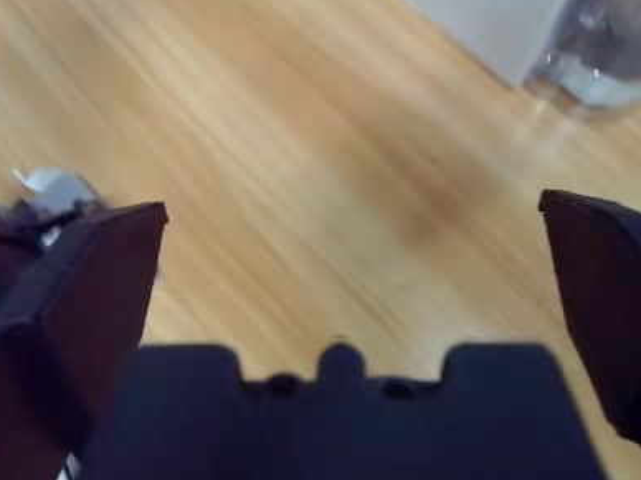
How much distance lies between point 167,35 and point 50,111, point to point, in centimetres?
11.0 centimetres.

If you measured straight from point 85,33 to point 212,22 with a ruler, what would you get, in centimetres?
10.7 centimetres.

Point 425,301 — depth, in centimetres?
32.5 centimetres.

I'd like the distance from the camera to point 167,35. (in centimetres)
38.7 centimetres.

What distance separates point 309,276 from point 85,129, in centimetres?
21.2 centimetres.

